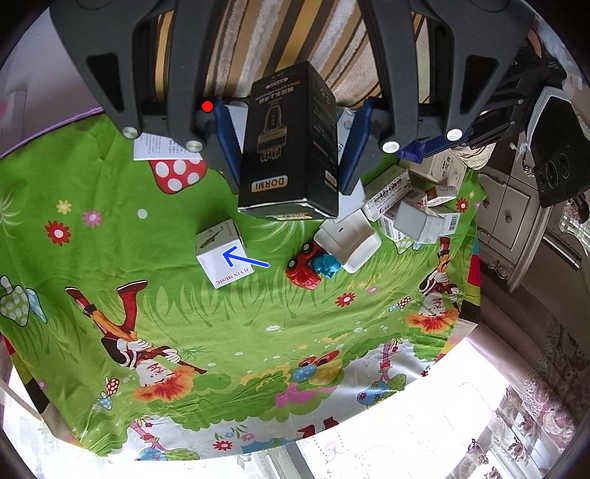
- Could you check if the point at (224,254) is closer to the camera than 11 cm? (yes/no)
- No.
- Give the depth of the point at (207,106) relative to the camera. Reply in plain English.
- The point at (207,106) lies at roughly 6.3 cm from the camera.
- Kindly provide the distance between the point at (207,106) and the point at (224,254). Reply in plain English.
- The point at (207,106) and the point at (224,254) are 13.5 cm apart.
